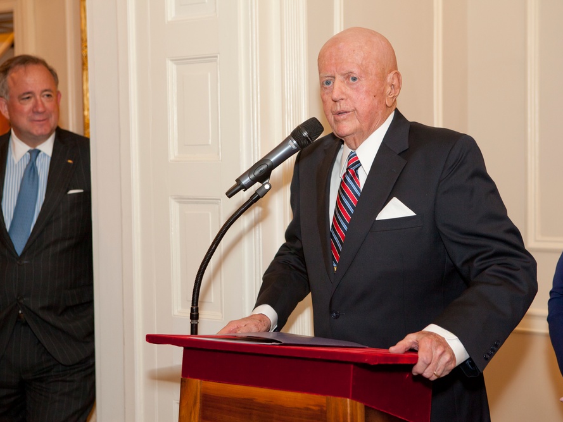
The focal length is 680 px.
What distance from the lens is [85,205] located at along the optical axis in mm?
3094

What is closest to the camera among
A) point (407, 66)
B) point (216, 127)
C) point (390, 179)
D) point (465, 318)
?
point (465, 318)

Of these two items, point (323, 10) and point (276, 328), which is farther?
point (323, 10)

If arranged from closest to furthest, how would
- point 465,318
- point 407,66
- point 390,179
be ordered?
point 465,318 < point 390,179 < point 407,66

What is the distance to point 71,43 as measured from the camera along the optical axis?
4.17 m

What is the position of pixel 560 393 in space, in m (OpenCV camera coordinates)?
(1.34, 0.88, 3.28)

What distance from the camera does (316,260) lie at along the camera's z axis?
196 cm

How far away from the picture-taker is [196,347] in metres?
1.55

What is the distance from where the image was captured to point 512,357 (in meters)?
3.43

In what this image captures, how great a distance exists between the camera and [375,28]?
305cm

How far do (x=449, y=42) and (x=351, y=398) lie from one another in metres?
2.60

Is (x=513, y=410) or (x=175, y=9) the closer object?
(x=175, y=9)

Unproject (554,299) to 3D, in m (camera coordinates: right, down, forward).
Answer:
(0.91, 0.29, 2.27)

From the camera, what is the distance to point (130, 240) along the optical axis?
2.82 m

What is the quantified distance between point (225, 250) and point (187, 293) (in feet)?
0.83

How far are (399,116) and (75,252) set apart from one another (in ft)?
5.65

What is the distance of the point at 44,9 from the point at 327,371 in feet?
12.2

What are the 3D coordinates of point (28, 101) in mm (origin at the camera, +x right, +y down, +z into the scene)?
(-1159, -503, 3129)

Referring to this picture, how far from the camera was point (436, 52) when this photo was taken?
3.52 meters

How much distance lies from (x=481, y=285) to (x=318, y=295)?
49cm

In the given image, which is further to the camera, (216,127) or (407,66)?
(407,66)

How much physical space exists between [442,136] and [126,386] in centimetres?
175

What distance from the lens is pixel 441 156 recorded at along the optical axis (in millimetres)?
1843
